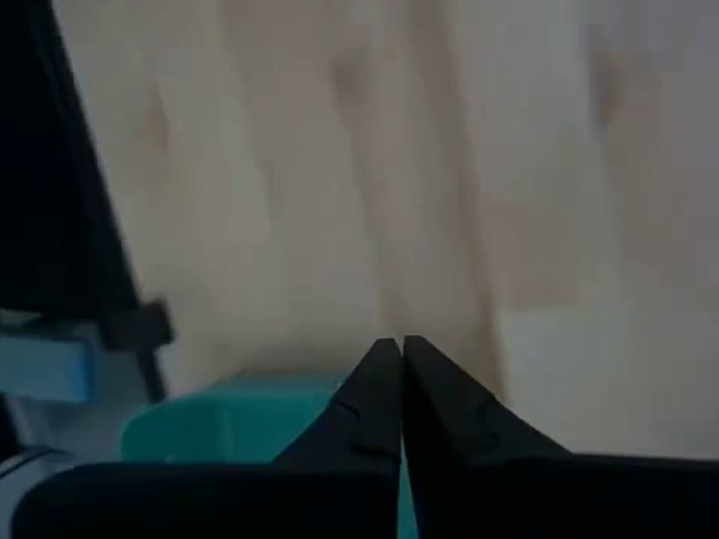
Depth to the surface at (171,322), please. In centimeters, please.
26.9 centimeters
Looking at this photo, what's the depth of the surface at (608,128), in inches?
6.4 inches
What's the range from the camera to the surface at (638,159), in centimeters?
16.2 centimeters
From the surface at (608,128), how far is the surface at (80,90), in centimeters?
25.6 centimeters
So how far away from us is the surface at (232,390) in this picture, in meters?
0.219 meters
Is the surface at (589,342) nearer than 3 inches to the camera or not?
no
